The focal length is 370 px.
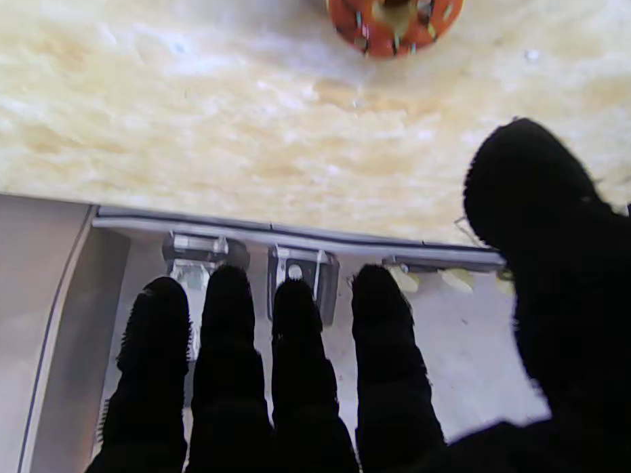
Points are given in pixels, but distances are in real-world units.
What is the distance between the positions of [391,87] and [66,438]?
1.621 feet

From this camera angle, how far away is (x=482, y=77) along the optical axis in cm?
18.5

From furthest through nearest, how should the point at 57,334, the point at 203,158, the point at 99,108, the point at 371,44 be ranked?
the point at 57,334
the point at 203,158
the point at 99,108
the point at 371,44

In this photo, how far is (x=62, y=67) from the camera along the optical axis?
0.214 meters

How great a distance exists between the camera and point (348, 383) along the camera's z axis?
47.9 centimetres

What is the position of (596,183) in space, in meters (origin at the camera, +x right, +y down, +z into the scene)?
(0.226, -0.042, 0.288)

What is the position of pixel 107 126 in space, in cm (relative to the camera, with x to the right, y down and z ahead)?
(-15.5, -8.2, 28.0)

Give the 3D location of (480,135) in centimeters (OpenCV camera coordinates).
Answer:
(10.9, -6.7, 23.9)

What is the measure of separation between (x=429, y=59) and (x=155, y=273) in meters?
0.423

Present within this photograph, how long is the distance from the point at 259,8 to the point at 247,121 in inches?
3.90

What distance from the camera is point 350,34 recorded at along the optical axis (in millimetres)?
144

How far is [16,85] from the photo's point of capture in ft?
0.775

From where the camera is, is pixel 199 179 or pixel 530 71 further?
pixel 199 179

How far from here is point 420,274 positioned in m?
0.543

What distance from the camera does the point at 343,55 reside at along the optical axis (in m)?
0.181

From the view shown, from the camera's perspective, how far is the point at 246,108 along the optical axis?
23.8cm

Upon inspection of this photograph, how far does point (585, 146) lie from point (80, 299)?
0.535 m

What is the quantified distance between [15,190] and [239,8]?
0.473m

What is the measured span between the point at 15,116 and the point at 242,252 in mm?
283

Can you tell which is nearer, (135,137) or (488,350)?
(135,137)

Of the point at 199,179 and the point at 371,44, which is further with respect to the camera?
the point at 199,179

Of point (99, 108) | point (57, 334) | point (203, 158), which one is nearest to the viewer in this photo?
point (99, 108)

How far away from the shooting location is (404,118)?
9.01 inches
